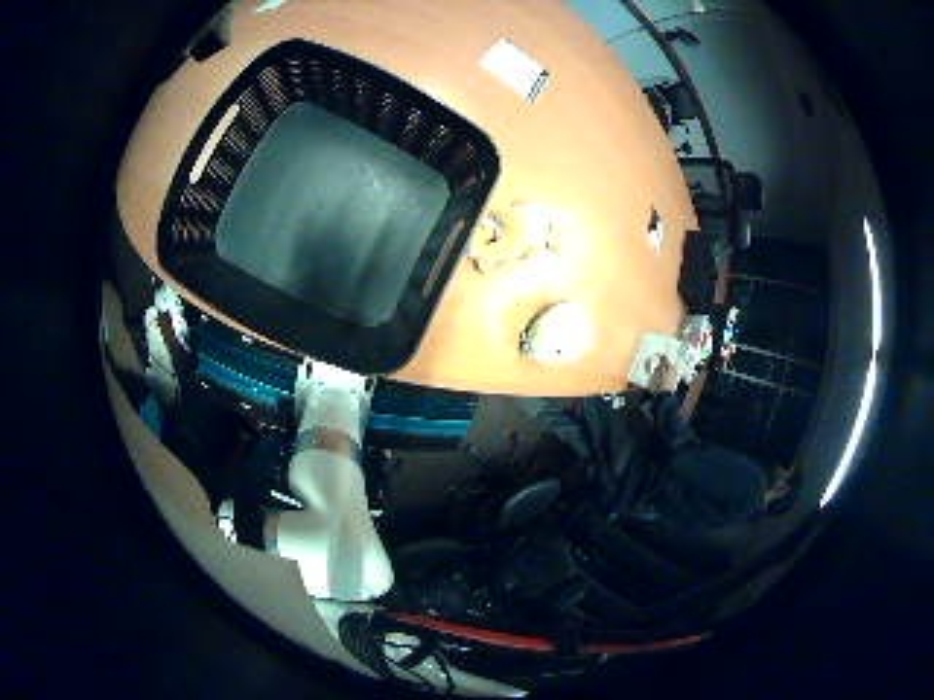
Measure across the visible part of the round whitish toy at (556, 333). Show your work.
Physical span ≈ 11.6 cm
Edge pixels: (556, 304), (556, 363)
Span in pixels = 363 − 304 = 59 px
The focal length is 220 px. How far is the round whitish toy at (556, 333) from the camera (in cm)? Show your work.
Depth = focal length × physical span ÷ span in pixels = 220 × 11.6 ÷ 59 = 43.3 cm
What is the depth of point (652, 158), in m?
0.729
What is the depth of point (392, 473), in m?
0.442
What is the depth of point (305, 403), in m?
0.267
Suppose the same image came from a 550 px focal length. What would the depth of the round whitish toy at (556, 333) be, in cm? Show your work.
Depth = focal length × physical span ÷ span in pixels = 550 × 11.6 ÷ 59 = 108.1 cm
